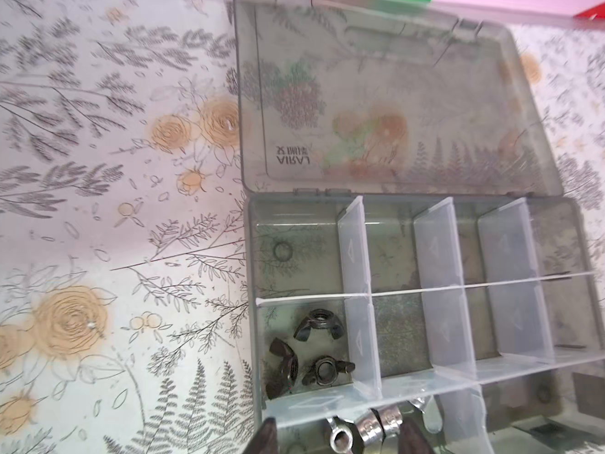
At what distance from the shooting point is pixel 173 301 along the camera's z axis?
231 mm

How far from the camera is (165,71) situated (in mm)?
274

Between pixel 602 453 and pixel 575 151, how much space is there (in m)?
0.311

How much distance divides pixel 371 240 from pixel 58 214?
0.228 metres

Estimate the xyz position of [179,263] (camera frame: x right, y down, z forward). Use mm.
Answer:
(-88, 26, 239)

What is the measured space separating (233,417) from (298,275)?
0.106 m

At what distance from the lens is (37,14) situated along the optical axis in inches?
10.58

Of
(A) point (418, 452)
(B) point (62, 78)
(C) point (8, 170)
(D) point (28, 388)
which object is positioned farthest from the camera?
(B) point (62, 78)

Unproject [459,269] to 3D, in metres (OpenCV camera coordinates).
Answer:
(0.115, 0.029, 0.209)

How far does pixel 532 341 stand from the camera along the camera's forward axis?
22.2 centimetres

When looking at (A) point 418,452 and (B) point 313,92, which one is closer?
(A) point 418,452

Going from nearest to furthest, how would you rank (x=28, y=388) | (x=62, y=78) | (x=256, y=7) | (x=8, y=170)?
(x=28, y=388) < (x=8, y=170) < (x=62, y=78) < (x=256, y=7)

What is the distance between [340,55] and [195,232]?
207 mm

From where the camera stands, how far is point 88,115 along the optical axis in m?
0.256

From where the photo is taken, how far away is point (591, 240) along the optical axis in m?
0.313

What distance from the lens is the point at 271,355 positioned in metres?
0.230

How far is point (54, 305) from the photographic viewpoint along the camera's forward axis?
22.0 cm

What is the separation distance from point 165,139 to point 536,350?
0.333 m

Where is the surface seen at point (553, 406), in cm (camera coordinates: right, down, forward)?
(24.5, 16.2, 25.6)

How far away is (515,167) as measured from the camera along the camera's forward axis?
0.317 m

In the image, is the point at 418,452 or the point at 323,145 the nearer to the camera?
the point at 418,452

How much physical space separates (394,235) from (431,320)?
2.99 inches
